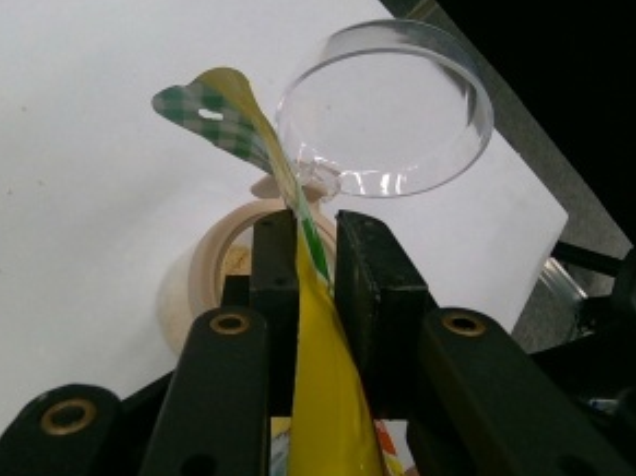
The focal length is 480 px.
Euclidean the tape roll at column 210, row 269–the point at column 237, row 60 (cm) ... 19.7
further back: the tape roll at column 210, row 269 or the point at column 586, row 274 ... point at column 586, row 274
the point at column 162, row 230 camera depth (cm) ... 27.9
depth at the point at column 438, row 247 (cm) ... 38.2
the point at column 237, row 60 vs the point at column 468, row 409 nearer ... point at column 468, row 409
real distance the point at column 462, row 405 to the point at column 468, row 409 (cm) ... 0.2
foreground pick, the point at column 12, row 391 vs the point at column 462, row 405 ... point at column 462, row 405
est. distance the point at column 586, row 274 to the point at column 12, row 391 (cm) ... 166.7
